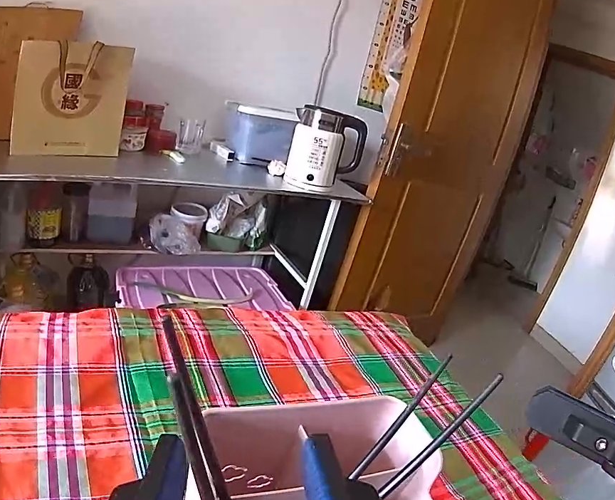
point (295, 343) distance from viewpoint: 21.8 in
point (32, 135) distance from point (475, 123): 57.4 in
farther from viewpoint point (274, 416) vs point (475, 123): point (475, 123)
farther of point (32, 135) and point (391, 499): point (32, 135)
